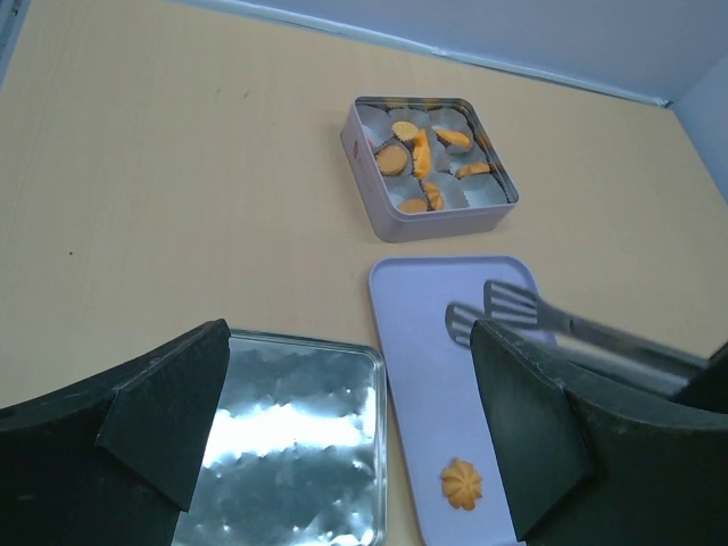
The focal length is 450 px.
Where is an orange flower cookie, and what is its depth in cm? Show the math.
Location: (461, 480)
Opposite edges: (448, 499), (476, 471)
Apparent size = √((476 - 448)² + (499 - 471)²) = 40 px
Real size ≈ 3.7 cm
Distance = focal length × real size / apparent size = 450 × 3.7 / 40 = 41.6 cm
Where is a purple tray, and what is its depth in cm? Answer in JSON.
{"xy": [436, 398], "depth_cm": 45.3}
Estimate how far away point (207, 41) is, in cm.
58.7
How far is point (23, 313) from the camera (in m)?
0.374
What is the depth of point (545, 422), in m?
0.092
